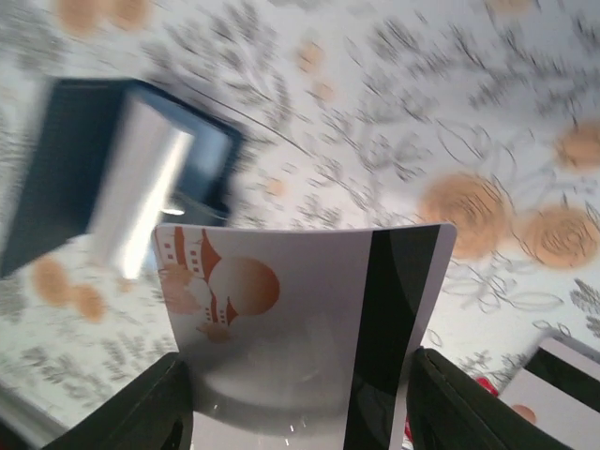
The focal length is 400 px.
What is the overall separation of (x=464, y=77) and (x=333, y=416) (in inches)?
5.91

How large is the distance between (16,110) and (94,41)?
89mm

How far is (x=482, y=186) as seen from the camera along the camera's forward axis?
0.18 m

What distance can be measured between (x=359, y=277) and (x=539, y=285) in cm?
13.6

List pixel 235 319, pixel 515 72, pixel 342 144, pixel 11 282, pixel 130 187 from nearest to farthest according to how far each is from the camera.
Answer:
1. pixel 235 319
2. pixel 515 72
3. pixel 342 144
4. pixel 130 187
5. pixel 11 282

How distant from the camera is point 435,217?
0.19 m

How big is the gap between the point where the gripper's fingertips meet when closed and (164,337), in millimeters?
198

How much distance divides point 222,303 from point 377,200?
0.13 metres

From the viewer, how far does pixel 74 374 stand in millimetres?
308

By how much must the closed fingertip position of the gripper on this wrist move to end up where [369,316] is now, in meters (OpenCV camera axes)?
(0.013, -0.016, -0.011)

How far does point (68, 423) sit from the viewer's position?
321 millimetres

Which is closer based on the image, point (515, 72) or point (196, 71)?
point (515, 72)

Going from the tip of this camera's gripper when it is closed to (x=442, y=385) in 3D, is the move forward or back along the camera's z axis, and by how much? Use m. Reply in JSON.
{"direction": "back", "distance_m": 0.021}

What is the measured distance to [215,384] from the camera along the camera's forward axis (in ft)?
0.30

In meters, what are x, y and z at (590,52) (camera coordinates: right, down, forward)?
(0.113, -0.068, 0.157)

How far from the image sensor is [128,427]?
6.3cm

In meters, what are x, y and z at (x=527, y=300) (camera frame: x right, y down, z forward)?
(0.102, 0.034, 0.180)

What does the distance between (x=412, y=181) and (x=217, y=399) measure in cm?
13.5

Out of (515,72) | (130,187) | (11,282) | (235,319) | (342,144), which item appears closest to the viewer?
(235,319)

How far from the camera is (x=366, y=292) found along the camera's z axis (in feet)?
0.27

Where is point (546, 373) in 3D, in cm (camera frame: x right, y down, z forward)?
(10.9, 6.6, 17.8)

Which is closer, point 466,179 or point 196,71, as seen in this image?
point 466,179

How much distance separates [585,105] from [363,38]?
0.10 metres

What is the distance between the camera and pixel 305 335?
0.09 meters

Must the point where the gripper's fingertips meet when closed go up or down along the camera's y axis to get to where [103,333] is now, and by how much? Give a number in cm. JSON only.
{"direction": "down", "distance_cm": 4.4}

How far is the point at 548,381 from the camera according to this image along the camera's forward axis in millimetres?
178

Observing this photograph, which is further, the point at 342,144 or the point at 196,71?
the point at 196,71
